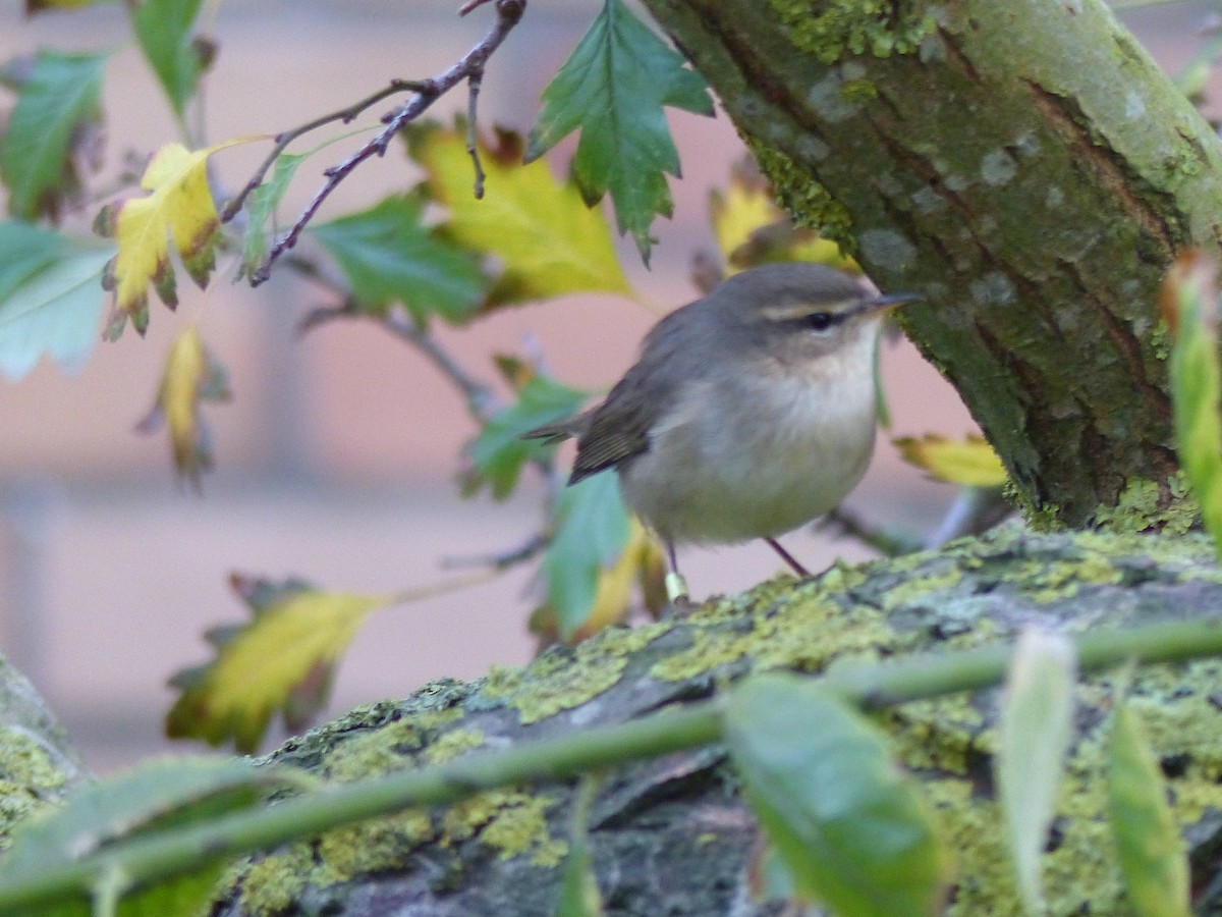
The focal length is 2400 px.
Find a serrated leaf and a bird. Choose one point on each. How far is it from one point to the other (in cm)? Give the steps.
Serrated leaf: at (269, 664), depth ≈ 44.8 cm
Bird: at (741, 409), depth ≈ 44.9 cm
Difference in the image plane ≈ 10.0 cm
Depth difference = 44.9 - 44.8 = 0.1 cm
Distance = √(difference in the image plane² + depth difference²) = √(10.0² + 0.1²) = 10.0 cm
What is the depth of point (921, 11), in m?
0.34
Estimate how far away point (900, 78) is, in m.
0.34
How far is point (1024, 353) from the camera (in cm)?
36.4
